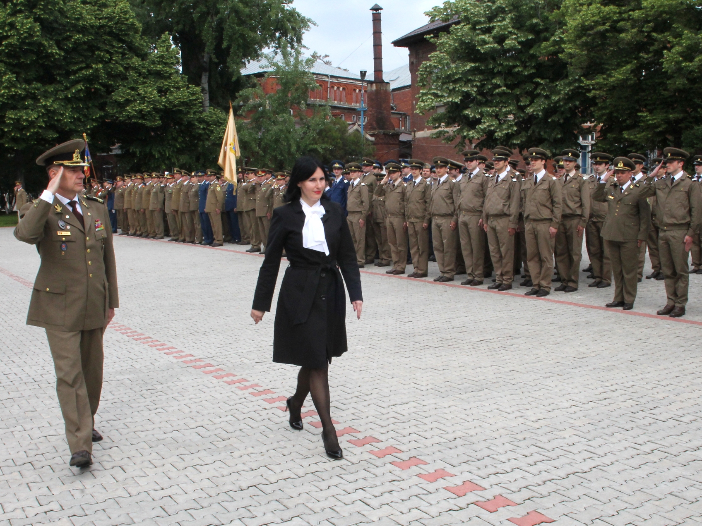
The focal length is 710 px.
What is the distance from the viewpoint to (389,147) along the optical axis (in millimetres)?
64772

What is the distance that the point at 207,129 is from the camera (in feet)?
120

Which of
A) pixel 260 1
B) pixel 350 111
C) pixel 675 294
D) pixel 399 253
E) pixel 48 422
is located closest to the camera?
pixel 48 422

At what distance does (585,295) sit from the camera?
1088 cm

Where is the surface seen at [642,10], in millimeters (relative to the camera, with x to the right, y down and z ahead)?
(9765, -8474, 23823)

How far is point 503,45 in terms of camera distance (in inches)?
1186

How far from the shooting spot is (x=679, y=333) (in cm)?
808

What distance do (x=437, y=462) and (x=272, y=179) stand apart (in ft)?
47.2

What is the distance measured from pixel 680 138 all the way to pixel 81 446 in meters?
25.3

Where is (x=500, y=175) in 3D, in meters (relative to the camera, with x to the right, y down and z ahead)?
(2.43, -1.43, 11.51)

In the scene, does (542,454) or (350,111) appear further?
(350,111)

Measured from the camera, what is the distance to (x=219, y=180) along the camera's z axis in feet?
66.7

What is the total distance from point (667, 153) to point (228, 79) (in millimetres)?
35761

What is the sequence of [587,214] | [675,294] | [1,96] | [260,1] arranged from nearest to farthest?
[675,294] < [587,214] < [1,96] < [260,1]

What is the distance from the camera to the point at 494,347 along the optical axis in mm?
7478

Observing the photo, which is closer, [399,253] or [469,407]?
[469,407]

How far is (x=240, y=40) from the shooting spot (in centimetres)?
3781

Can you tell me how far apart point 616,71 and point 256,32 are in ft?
69.8

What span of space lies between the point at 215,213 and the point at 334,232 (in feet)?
51.6

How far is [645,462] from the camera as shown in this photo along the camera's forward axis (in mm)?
4390

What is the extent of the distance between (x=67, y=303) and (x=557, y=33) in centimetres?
2710

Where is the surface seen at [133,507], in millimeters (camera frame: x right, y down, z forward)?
(-1190, 1341, 3876)

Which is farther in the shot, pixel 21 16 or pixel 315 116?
pixel 315 116
